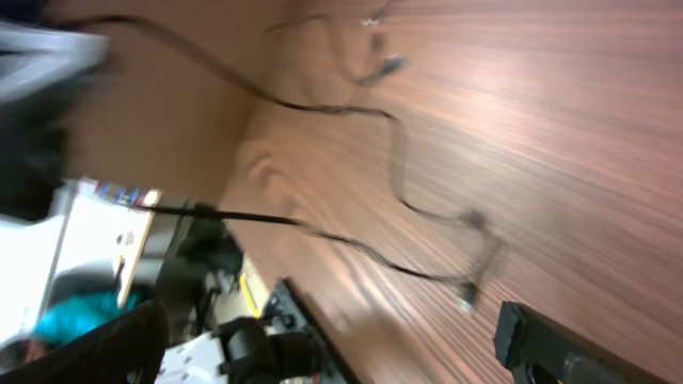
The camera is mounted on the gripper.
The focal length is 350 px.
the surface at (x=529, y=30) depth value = 375 millimetres
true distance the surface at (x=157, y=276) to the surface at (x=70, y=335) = 590 millimetres
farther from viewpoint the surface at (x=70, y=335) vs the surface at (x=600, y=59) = the surface at (x=70, y=335)
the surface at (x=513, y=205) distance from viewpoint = 355 millimetres
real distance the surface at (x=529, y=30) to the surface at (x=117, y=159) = 801 millimetres
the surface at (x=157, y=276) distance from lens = 2551 millimetres
